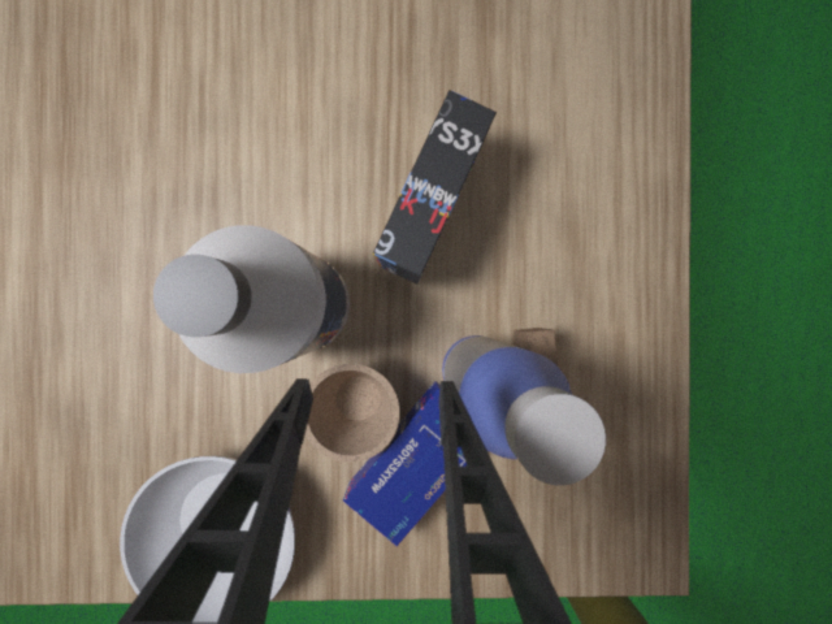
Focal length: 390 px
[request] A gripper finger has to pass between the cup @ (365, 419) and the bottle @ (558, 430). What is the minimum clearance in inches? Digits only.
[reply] 1.3
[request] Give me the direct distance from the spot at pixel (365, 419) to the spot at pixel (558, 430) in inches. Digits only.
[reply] 6.9
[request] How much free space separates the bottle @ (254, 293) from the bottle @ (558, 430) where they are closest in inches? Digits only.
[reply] 3.0
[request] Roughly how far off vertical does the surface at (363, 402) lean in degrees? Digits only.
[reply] 90
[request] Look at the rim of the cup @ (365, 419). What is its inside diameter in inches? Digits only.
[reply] 2.1
